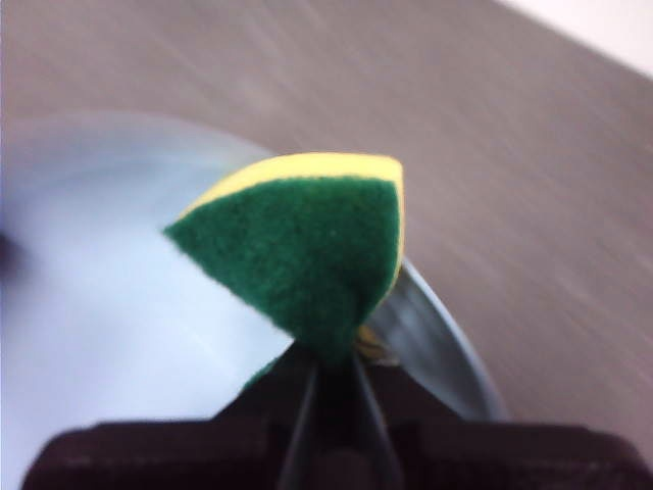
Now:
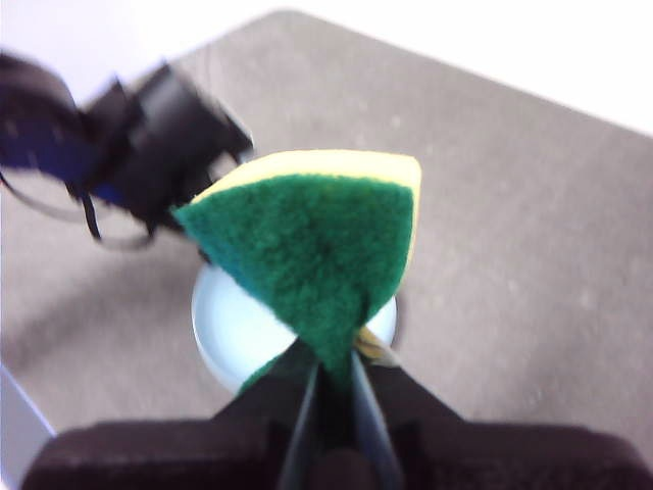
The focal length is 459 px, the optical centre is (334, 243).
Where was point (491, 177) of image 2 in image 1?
[448, 112]
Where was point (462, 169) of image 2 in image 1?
[413, 101]
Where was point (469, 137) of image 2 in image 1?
[419, 56]
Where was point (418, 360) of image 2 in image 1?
hidden
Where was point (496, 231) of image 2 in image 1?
[458, 186]
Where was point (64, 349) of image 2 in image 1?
out of view
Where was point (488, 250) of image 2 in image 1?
[450, 213]
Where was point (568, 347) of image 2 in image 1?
[553, 344]
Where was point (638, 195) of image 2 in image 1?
[613, 143]
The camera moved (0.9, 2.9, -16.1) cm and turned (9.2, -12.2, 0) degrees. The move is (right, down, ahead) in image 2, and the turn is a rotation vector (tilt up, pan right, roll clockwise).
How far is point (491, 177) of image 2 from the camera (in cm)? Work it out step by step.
Match in image 1: (448, 112)
Lens distortion: small
Without the rotation = (448, 112) rotated by (-9.2, 12.2, 0) degrees = (554, 182)
Parallax in x = 554 − 491 = 63 px
Pixels from centre = 554 − 334 = 220 px
Depth = (focal length × move right − pixels from centre × move ahead) ÷ parallax = (459 × 0.9 − 220 × (-16.1)) ÷ 63 = (413.1 − (-3542)) ÷ 63 = 3955.1 ÷ 63 = 62.8 cm
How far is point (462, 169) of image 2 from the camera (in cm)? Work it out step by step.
Match in image 1: (413, 101)
Lens distortion: small
Without the rotation = (413, 101) rotated by (-9.2, 12.2, 0) degrees = (514, 173)
Parallax in x = 514 − 462 = 52 px
Pixels from centre = 514 − 334 = 180 px
Depth = (focal length × move right − pixels from centre × move ahead) ÷ parallax = (459 × 0.9 − 180 × (-16.1)) ÷ 52 = (413.1 − (-2898)) ÷ 52 = 3311.1 ÷ 52 = 63.7 cm
